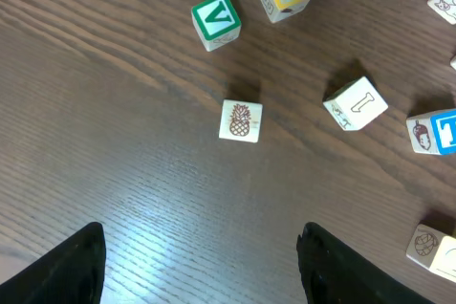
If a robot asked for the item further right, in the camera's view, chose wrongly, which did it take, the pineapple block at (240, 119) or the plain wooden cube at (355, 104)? the pineapple block
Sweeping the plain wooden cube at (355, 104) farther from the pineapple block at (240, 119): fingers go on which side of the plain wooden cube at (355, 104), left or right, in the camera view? left
